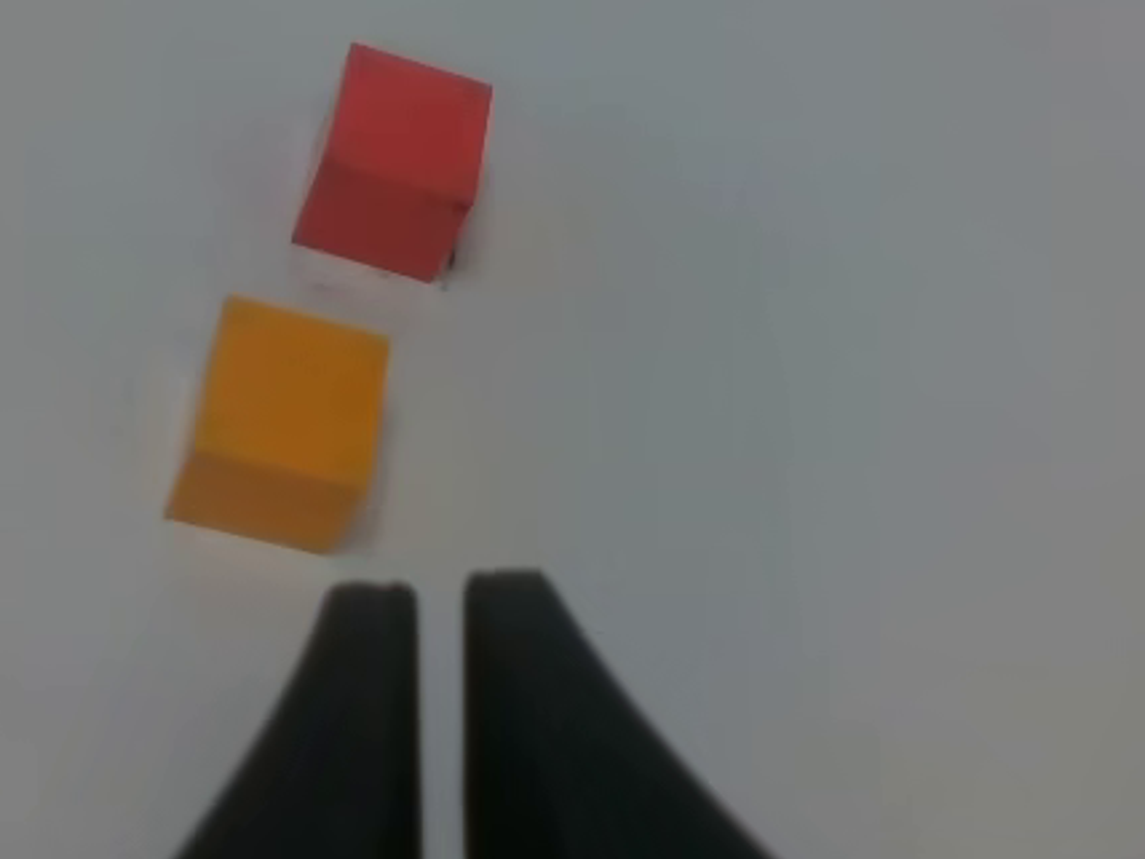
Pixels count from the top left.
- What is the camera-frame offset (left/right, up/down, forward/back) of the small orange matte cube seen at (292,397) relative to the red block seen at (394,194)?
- left 2.3 cm; down 4.6 cm; back 4.8 cm
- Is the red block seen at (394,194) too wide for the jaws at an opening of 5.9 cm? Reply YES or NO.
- NO
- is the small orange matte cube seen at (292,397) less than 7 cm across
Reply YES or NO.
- YES
